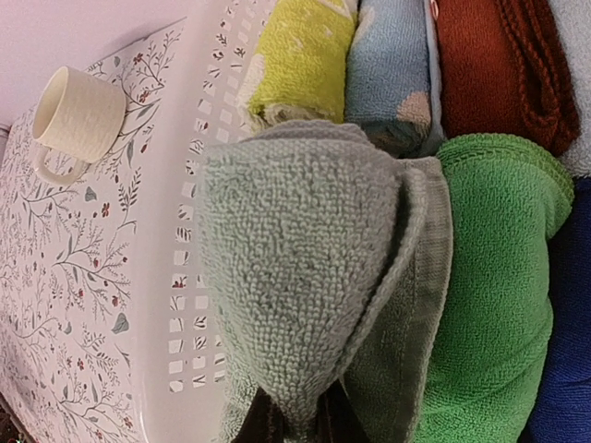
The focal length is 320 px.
The 3D distance between the point at <332, 388> and the point at <385, 173> comes to 5.7cm.
From the lens, the point at <332, 388> is about 7.6cm away.
The distance separating the point at <213, 194> and the point at <399, 233> is roughly 4.6cm.
